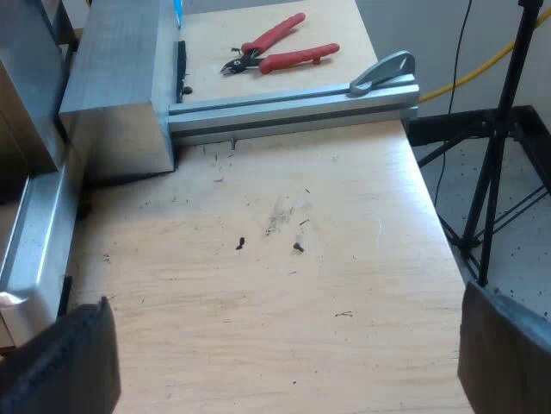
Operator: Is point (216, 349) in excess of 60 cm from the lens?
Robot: No.
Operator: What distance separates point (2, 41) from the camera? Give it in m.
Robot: 0.377 m or so.
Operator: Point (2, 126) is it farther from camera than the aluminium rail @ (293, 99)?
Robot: No.
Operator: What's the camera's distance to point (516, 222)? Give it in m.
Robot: Roughly 1.478 m.
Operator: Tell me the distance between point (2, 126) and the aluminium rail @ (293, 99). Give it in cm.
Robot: 25.7 cm or so.
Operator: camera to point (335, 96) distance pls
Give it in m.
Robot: Approximately 0.518 m.
